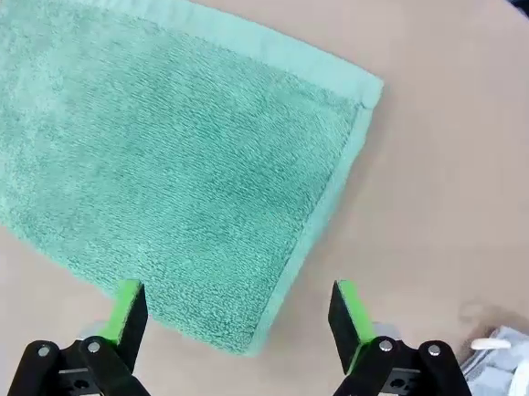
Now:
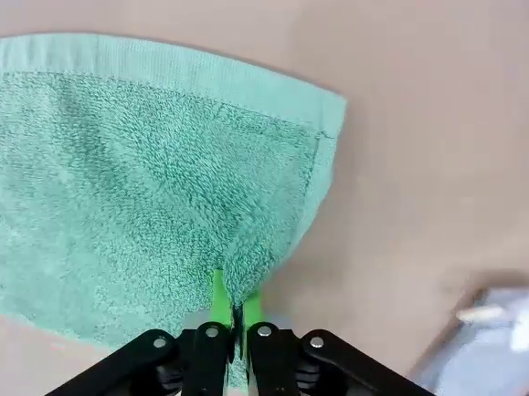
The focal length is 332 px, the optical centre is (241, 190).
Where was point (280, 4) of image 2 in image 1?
[347, 17]
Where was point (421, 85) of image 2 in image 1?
[439, 100]
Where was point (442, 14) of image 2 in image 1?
[462, 51]
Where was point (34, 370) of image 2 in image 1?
[15, 311]
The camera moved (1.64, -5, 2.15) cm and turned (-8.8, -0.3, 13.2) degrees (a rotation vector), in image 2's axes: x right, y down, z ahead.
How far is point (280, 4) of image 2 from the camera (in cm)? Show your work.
Same point in image 1: (347, 17)
Lens distortion: too large to triangulate
Depth by eye ~ 11.0 cm
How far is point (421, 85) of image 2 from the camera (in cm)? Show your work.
Same point in image 1: (439, 100)
Lens distortion: too large to triangulate
Depth by eye ~ 11.7 cm
